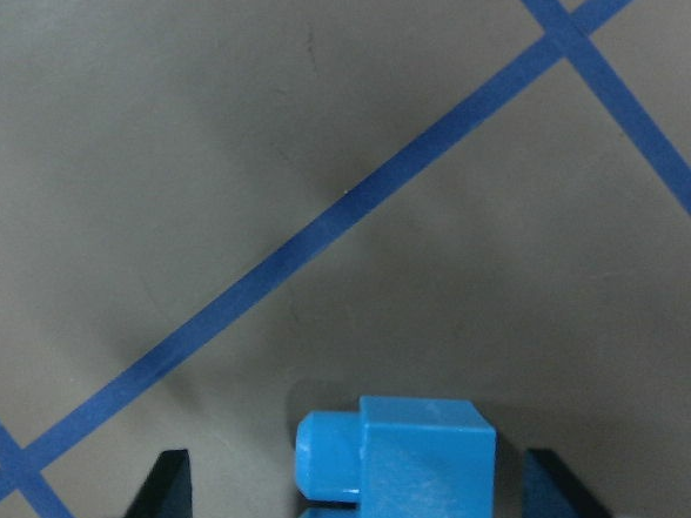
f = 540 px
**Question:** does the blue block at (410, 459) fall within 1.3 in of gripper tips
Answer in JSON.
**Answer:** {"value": true}

